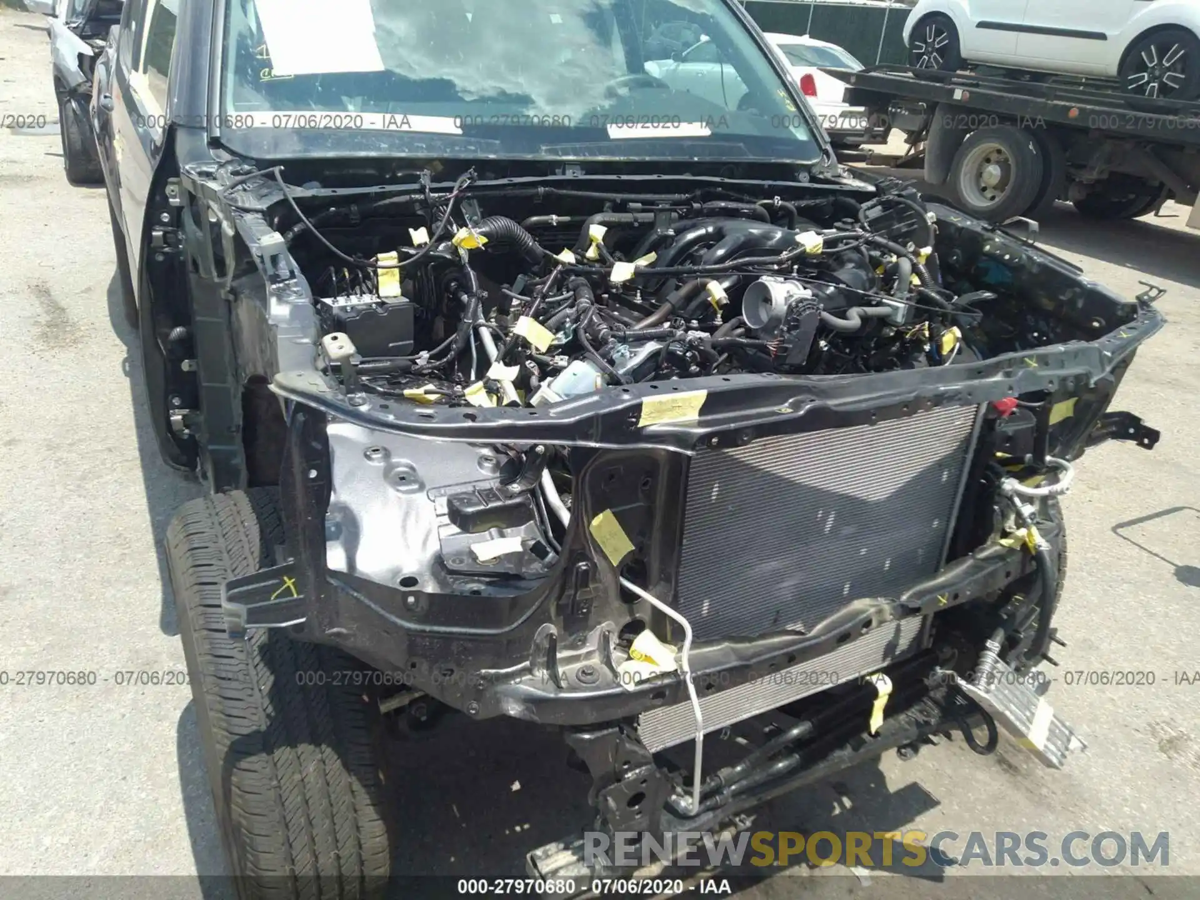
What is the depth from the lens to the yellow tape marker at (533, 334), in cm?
227.7
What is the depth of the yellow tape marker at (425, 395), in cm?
218.8
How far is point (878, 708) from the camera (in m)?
2.158
